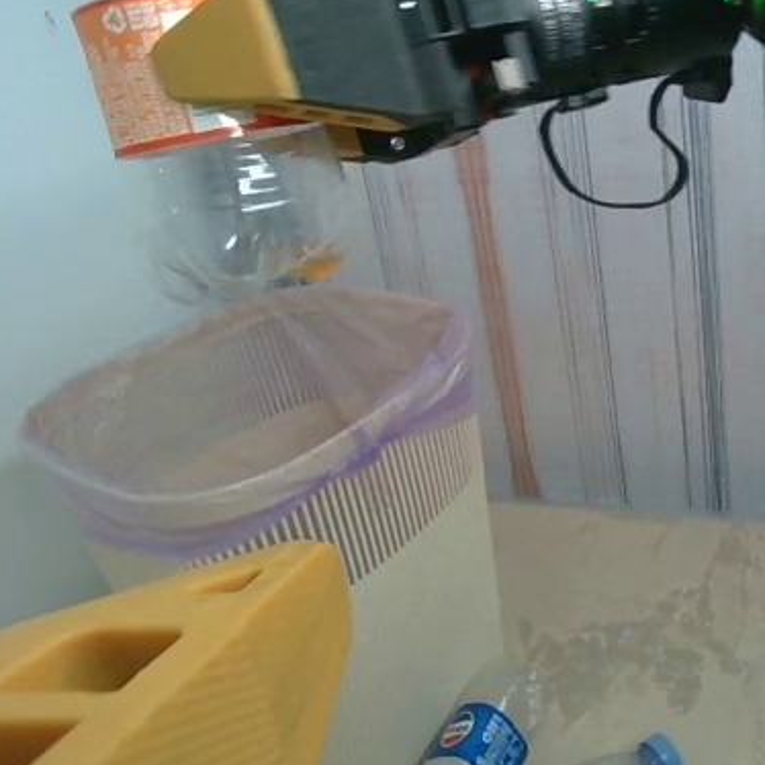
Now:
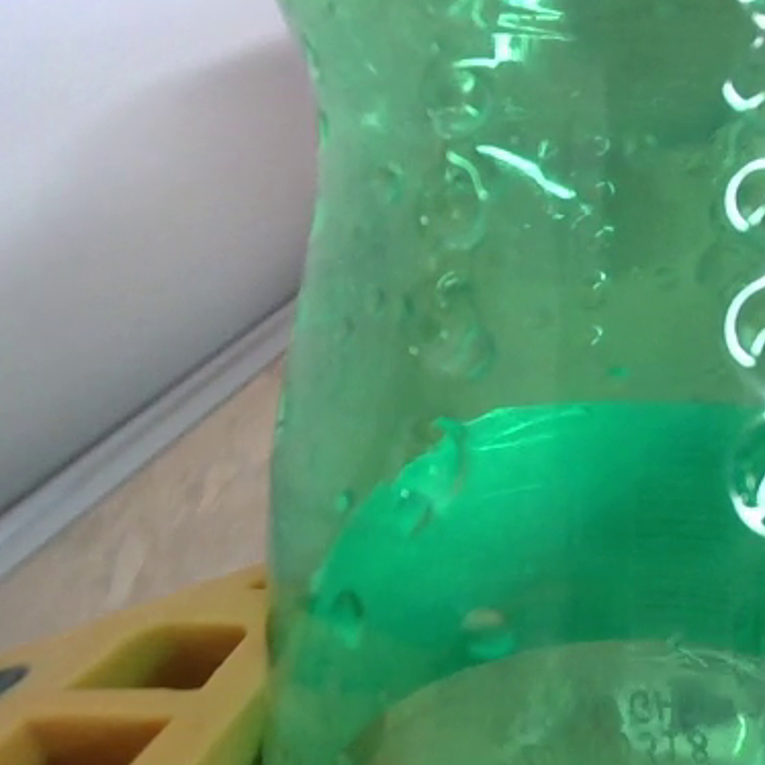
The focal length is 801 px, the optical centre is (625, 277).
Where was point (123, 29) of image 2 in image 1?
out of view
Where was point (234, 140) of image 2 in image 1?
[9, 539]
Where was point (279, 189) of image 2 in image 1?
[73, 568]
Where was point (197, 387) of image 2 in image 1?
out of view
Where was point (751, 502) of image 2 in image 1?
out of view
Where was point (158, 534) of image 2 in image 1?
out of view
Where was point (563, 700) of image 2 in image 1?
out of view
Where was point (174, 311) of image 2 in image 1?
out of view
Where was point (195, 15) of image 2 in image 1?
out of view
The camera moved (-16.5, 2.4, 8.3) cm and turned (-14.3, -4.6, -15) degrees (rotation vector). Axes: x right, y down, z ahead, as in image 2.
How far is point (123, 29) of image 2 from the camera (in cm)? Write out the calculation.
Same point in image 1: out of view, so can't triangulate
Depth by eye ~ 52.8 cm
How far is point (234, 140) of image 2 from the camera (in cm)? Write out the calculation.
Same point in image 1: (9, 539)
Lens distortion: too large to triangulate
Depth by eye ~ 64.5 cm
